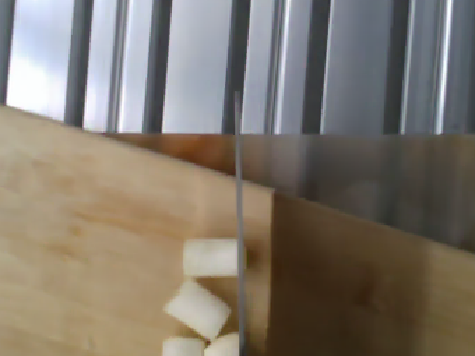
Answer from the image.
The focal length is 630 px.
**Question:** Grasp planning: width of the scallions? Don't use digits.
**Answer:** Eighteen millimetres.

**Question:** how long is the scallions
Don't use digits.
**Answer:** Twenty-six millimetres.

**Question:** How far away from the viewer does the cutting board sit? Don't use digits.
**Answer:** Two hundred eighty-nine millimetres.

